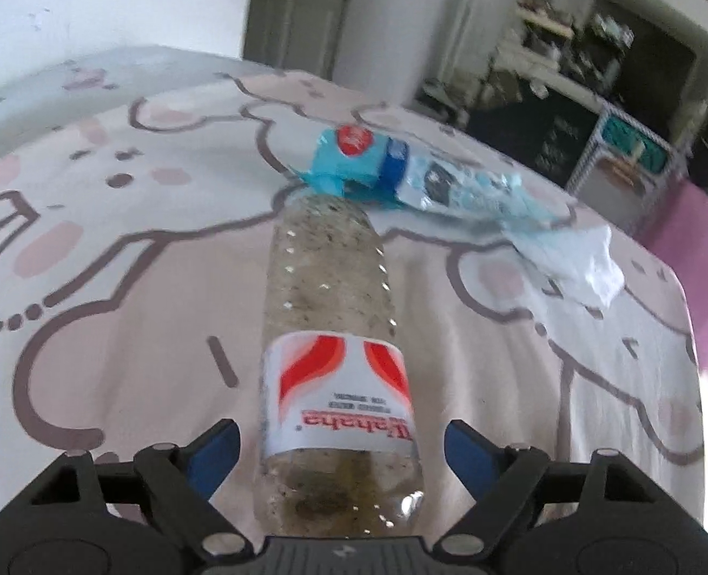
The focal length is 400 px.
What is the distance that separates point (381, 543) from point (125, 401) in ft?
0.51

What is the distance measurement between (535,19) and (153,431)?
2.13 meters

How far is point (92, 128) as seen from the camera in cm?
32.8

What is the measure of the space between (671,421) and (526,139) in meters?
1.86

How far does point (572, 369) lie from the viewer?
248 millimetres

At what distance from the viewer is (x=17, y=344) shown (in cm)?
16.2

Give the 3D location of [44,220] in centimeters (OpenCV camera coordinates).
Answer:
(-21.7, -5.3, 22.2)

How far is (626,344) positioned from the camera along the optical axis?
0.29 metres

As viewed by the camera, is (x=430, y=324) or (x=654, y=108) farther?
(x=654, y=108)

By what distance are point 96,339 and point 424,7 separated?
2176mm

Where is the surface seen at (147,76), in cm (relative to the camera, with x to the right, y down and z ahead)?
(-30.8, -33.0, 49.8)

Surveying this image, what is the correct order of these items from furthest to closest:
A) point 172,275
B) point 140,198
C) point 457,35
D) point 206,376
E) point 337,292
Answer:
point 457,35 → point 140,198 → point 172,275 → point 206,376 → point 337,292

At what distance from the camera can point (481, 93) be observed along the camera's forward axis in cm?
180.8

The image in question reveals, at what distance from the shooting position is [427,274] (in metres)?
0.28

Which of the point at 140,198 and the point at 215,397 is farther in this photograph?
the point at 140,198

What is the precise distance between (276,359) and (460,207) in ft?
0.85

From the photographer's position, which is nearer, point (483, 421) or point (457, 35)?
point (483, 421)

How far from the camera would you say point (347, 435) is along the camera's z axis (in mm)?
109

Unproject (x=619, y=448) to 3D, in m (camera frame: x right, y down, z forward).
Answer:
(0.174, 0.100, 0.205)

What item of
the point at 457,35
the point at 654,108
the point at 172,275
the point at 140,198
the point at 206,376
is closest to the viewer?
the point at 206,376

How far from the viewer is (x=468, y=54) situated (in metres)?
1.98

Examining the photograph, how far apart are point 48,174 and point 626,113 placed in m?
2.02

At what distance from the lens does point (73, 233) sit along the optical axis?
221mm
